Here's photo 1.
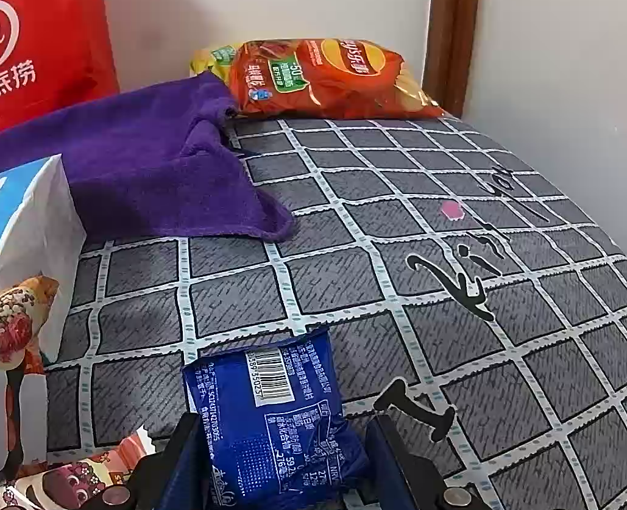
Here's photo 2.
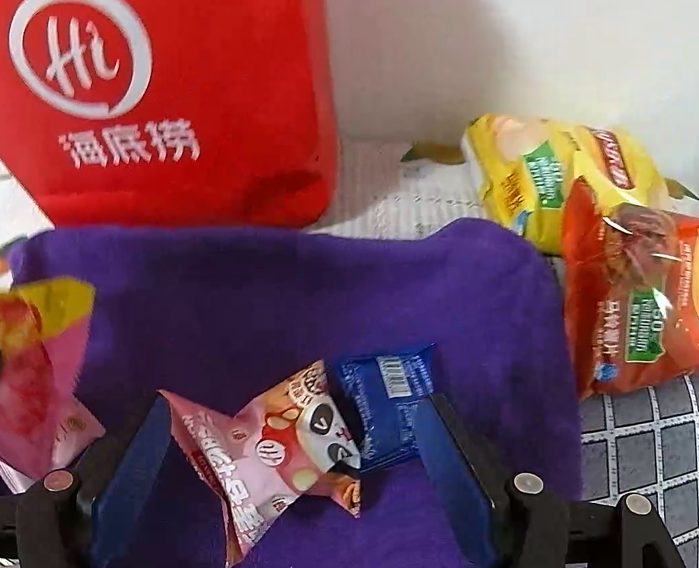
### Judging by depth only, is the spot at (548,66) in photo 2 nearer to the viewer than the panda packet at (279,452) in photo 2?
No.

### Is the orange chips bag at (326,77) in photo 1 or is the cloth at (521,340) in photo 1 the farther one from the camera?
The orange chips bag.

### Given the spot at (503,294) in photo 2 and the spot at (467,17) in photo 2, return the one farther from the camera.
The spot at (467,17) in photo 2.

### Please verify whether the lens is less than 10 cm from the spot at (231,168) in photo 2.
No.

